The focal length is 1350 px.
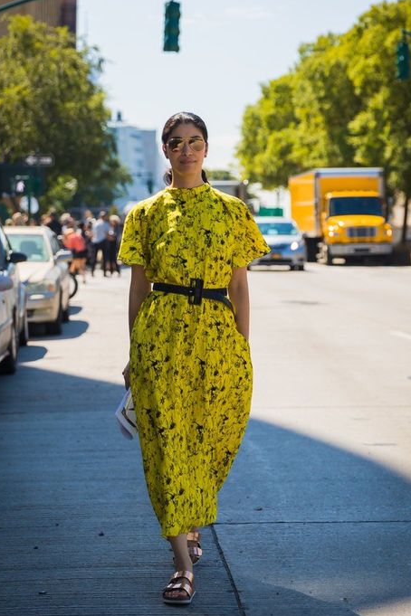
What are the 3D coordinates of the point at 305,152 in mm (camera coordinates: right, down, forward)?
(5386, -8383, 72423)

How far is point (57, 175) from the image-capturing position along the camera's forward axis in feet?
184

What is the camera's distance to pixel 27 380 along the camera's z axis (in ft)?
42.0

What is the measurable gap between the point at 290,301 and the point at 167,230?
19627mm

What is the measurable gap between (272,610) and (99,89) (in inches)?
2066

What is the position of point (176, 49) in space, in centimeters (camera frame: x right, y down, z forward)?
(-47, -425, 2209)

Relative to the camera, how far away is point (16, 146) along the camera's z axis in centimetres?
5147

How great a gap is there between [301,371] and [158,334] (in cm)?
810

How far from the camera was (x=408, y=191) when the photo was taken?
60.0 meters

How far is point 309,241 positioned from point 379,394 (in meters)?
41.5

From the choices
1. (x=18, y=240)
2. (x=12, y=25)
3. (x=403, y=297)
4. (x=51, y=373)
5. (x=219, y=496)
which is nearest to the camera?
(x=219, y=496)

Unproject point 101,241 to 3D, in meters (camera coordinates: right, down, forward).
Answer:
(-2.83, -1.81, 36.78)

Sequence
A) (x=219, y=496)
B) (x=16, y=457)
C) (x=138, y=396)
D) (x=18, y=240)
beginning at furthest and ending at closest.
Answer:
1. (x=18, y=240)
2. (x=16, y=457)
3. (x=219, y=496)
4. (x=138, y=396)

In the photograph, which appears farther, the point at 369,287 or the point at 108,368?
the point at 369,287

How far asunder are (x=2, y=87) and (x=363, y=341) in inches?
1464

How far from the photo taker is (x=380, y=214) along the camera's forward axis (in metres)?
46.6

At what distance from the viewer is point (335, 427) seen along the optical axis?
30.7ft

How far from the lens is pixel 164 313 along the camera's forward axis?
4.99m

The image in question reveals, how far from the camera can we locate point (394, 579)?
5.24 meters

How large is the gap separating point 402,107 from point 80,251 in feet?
96.6

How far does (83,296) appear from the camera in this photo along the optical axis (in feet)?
90.8

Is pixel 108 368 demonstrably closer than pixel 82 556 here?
No

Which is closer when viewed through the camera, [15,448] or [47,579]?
[47,579]
